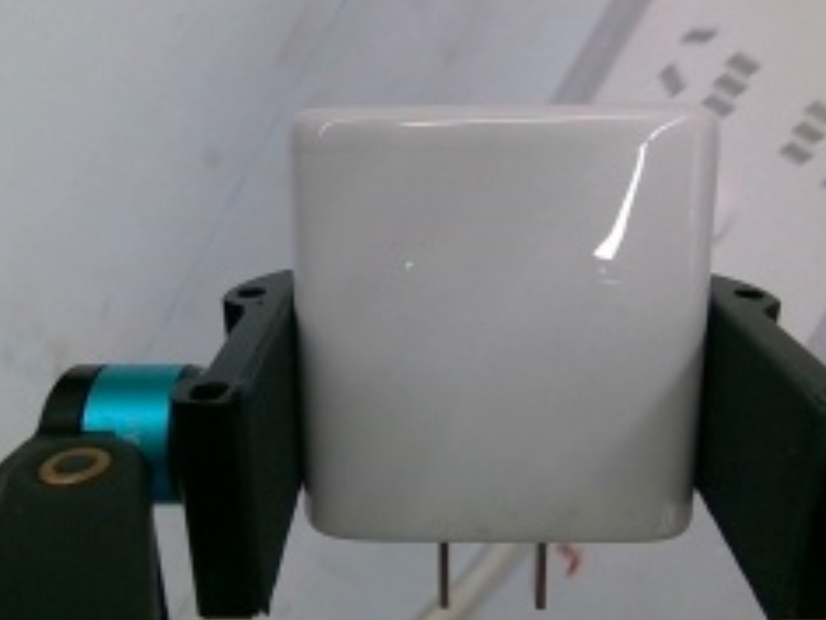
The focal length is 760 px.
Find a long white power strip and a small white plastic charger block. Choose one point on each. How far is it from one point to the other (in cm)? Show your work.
Long white power strip: at (824, 22), depth ≈ 20.9 cm
Small white plastic charger block: at (502, 225), depth ≈ 8.9 cm
Gap in the image plane ≈ 12.4 cm
Depth gap = 20.9 - 8.9 = 12.0 cm
Straight-line distance = √(gap in the image plane² + depth gap²) = √(12.4² + 12.0²) = 17.3 cm
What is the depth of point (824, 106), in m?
0.21
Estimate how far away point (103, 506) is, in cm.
6.5
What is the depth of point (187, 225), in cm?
24.1
